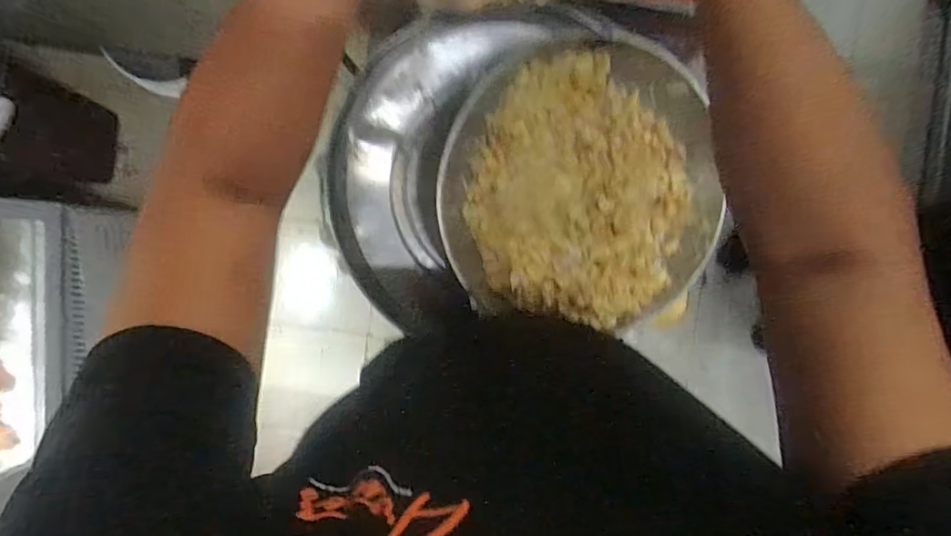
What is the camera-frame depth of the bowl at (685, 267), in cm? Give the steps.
Edges: (618, 35), (616, 331)
Physical size parallel to the image plane ≈ 35.7 cm
Size in the image = √((618 - 616)² + (331 - 35)²) = 296 px
Focal length ≈ 520 px
Distance = focal length × physical size / size in the image = 520 × 35.7 / 296 = 62.7 cm
